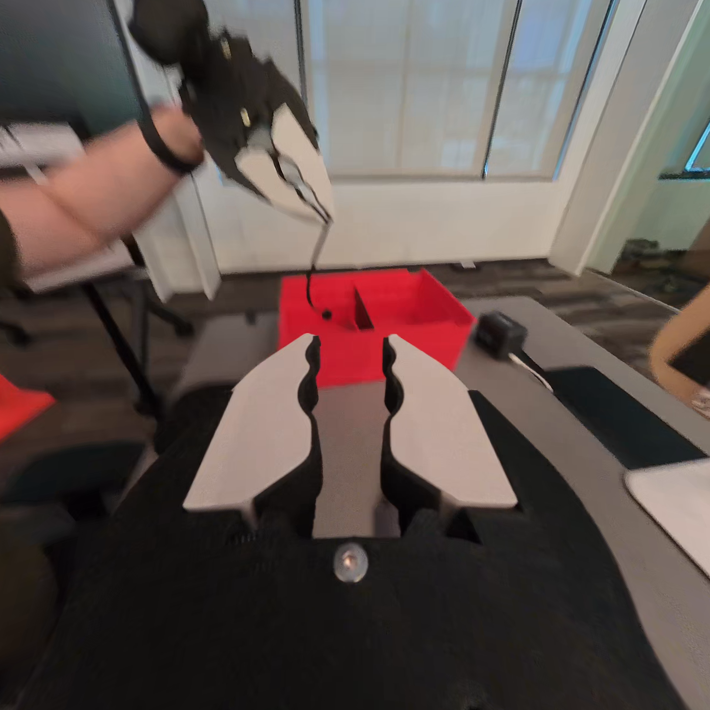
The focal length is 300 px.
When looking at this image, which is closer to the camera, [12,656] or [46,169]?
[12,656]

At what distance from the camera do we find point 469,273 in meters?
2.892

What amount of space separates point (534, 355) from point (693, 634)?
37.8cm

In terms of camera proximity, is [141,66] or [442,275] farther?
[442,275]

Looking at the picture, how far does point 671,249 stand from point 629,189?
4.419 ft

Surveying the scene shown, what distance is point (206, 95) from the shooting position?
237 mm

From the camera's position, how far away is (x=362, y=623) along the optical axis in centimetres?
4.4

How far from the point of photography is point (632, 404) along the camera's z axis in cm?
43.8

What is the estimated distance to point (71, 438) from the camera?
128.7 cm

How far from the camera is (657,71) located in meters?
2.092

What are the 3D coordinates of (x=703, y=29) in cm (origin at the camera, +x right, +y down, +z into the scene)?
(240.8, -224.5, 205.6)

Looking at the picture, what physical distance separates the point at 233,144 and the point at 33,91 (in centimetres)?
122.8

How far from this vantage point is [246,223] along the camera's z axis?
252.2cm

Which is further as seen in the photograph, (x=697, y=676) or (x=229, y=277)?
(x=229, y=277)

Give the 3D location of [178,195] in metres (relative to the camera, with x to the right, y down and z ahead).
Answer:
(-1.206, -1.092, 2.039)

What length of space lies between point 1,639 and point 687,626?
0.621 metres

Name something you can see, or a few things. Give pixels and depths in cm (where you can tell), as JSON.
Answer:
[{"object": "cable", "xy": [313, 261]}, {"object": "red bin", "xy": [423, 303], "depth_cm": 60.0}, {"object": "dark mat", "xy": [615, 414], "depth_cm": 42.2}]

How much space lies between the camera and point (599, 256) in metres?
2.948
